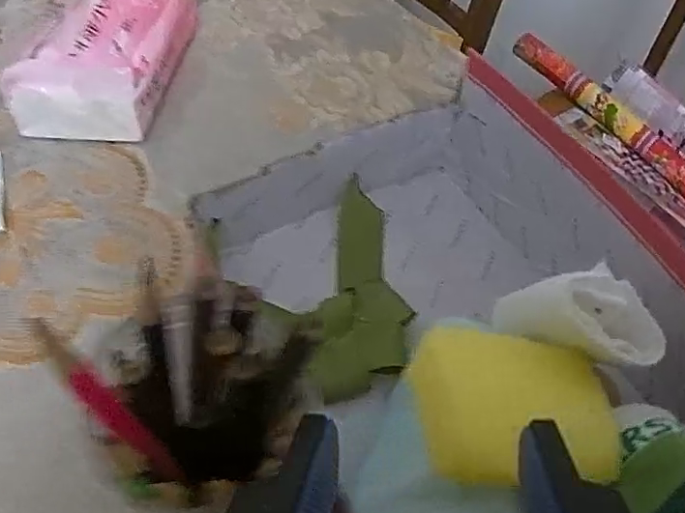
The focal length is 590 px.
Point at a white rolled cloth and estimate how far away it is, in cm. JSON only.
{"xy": [594, 313], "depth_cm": 20.5}
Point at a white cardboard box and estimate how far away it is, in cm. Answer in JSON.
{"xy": [410, 163], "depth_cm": 34.8}
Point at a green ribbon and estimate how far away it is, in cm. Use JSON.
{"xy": [362, 299], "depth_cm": 28.5}
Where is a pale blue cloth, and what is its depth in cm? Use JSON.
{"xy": [430, 511], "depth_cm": 18.4}
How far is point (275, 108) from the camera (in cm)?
38.5
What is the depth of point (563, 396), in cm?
20.1
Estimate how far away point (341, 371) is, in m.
0.267
